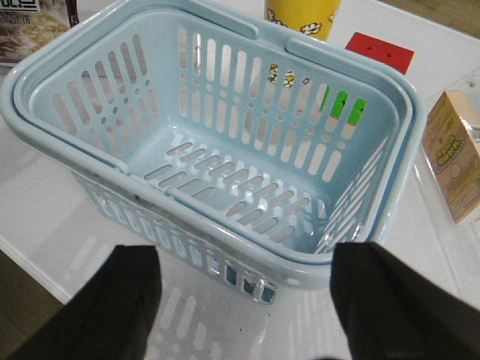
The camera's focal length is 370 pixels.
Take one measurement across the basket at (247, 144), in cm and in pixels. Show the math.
Real size ≈ 25.7 cm
Opposite edges: (163, 248), (246, 16)
Size in the image = √((246 − 163)² + (248 − 16)²) = 246 px
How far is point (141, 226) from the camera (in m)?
0.387
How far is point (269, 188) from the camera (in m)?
0.468
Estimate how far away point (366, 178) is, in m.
0.330
